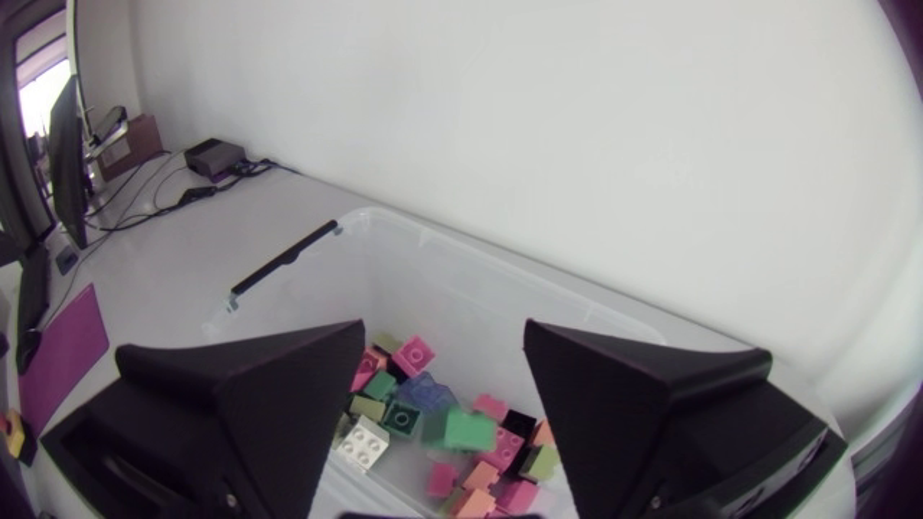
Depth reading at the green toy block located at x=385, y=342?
The camera is separated from the green toy block located at x=385, y=342 by 34.4 centimetres.
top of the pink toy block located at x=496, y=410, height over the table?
The top of the pink toy block located at x=496, y=410 is 3.5 centimetres above the table.
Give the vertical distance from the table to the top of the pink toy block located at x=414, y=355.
Measured up from the table, the highest point of the pink toy block located at x=414, y=355 is at 5.3 centimetres.
